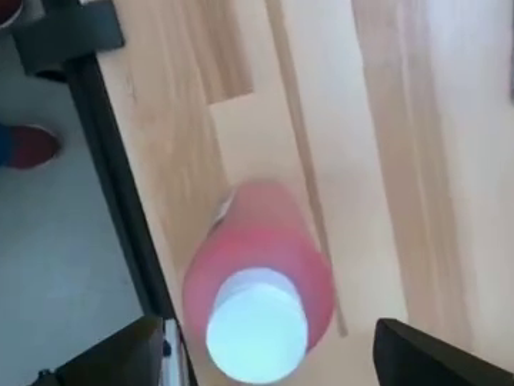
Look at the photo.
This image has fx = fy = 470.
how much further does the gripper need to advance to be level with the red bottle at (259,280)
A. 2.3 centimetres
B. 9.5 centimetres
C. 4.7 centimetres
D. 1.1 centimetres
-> A. 2.3 centimetres
